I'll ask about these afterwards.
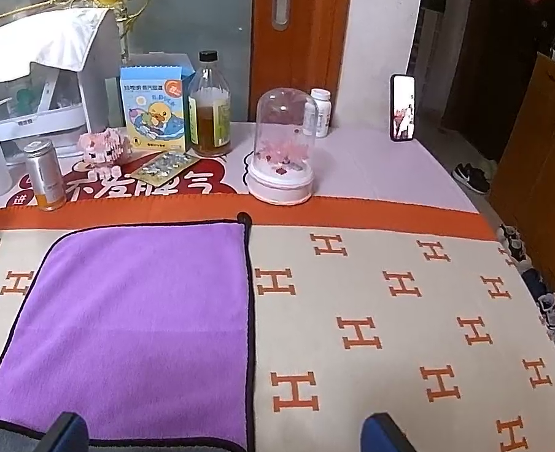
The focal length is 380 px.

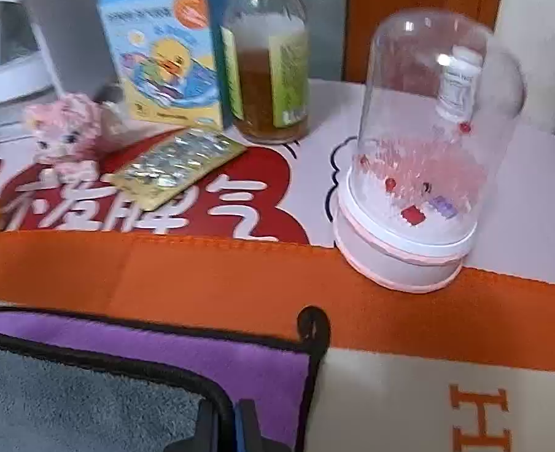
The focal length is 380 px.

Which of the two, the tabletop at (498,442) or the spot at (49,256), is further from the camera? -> That's the spot at (49,256).
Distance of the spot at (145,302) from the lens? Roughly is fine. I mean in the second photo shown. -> It's roughly 24 cm from the lens.
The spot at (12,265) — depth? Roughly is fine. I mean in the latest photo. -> 26 cm, roughly.
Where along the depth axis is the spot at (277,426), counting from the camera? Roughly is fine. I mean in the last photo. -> Maybe 18 cm.
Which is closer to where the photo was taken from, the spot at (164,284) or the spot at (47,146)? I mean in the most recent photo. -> The nearer one is the spot at (164,284).
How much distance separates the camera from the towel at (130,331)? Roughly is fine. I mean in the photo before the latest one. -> Roughly 38 cm.
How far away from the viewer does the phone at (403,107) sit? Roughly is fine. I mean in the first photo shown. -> I'd estimate 83 cm.
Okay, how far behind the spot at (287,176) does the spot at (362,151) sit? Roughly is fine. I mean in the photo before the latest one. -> 21 cm behind.
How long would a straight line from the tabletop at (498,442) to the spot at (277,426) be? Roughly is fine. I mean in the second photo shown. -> Roughly 14 cm.
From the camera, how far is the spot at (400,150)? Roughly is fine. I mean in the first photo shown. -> That's 83 cm.
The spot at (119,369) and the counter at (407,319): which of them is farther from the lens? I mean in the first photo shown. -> I'd go with the counter at (407,319).
